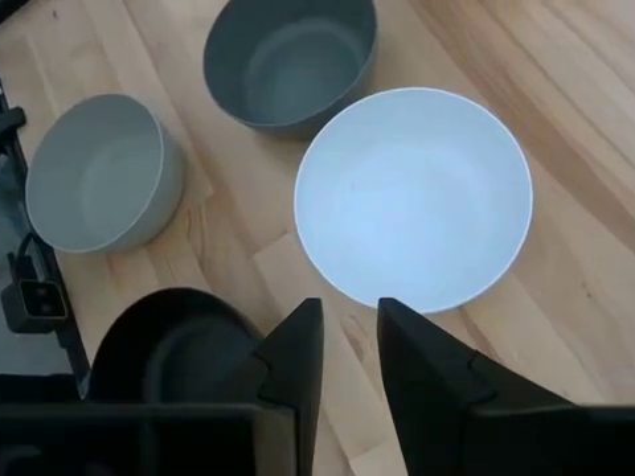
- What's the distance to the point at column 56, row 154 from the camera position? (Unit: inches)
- 17.1 inches.
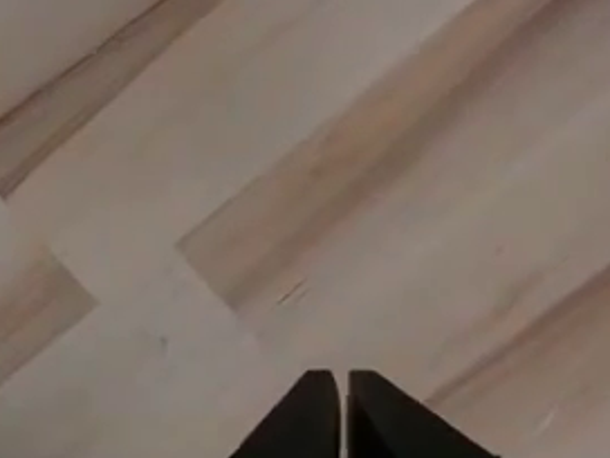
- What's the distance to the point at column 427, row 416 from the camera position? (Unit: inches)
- 3.4 inches.
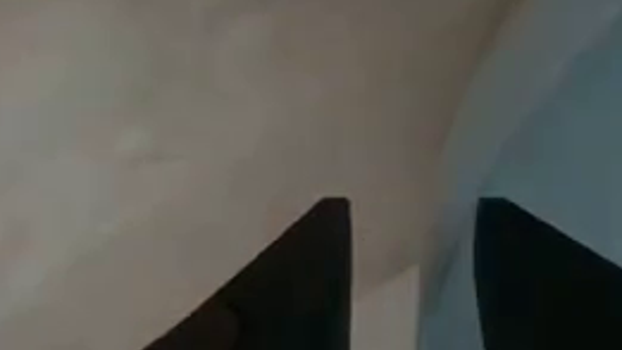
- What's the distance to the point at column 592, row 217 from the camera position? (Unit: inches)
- 6.3 inches.
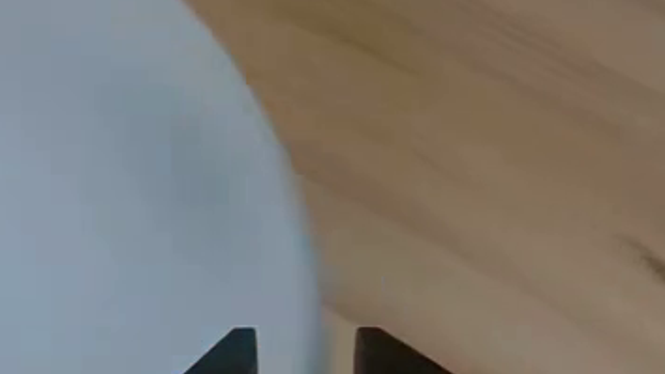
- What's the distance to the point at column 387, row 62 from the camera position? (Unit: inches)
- 6.4 inches.
